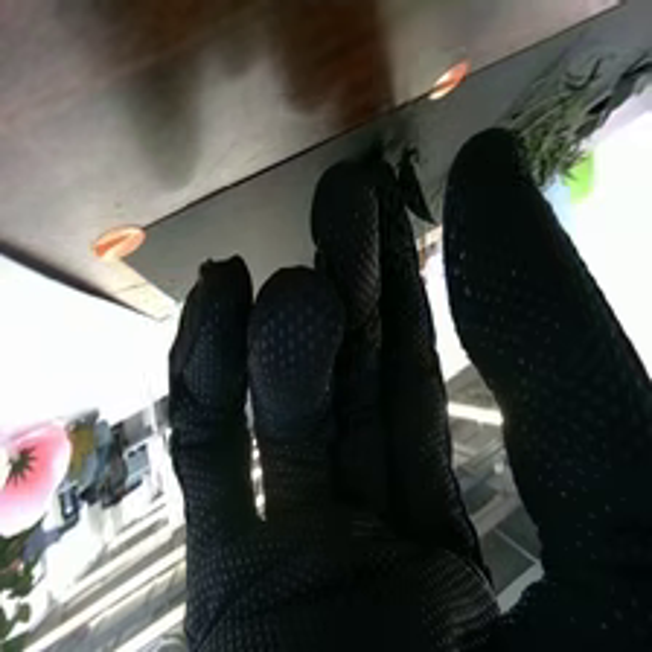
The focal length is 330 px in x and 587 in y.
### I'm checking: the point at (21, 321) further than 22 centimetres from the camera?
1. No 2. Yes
1

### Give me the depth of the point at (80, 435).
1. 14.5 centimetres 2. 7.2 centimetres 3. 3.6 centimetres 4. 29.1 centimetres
4

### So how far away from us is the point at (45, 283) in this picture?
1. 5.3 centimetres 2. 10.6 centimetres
2

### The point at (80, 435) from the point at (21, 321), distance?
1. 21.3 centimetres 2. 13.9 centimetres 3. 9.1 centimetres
1

